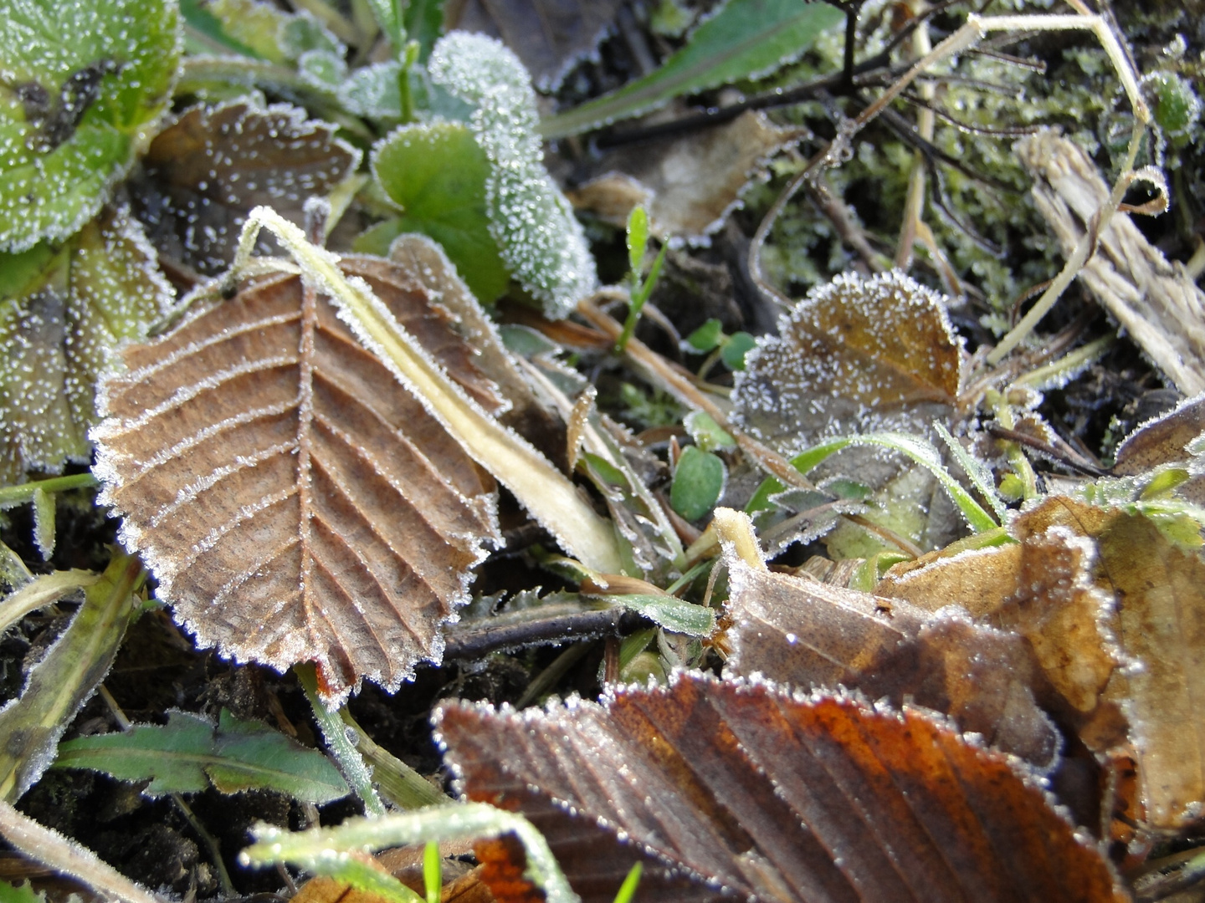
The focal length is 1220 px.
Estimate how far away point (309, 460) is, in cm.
12.7
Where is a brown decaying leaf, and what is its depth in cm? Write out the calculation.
Position in the image: (298, 482)
Edge pixels: (189, 316), (413, 666)
Apparent size = √((413 - 189)² + (666 - 316)²) = 416 px
Actual size ≈ 4.3 cm
Depth = focal length × actual size / apparent size = 1220 × 4.3 / 416 = 12.6 cm
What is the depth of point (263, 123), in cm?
14.8
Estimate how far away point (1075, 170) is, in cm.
15.7
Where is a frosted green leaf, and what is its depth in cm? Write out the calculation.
Position in the image: (206, 757)
Edge pixels: (59, 746), (336, 772)
Apparent size = √((336 - 59)² + (772 - 746)²) = 278 px
Actual size ≈ 2.7 cm
Depth = focal length × actual size / apparent size = 1220 × 2.7 / 278 = 11.8 cm
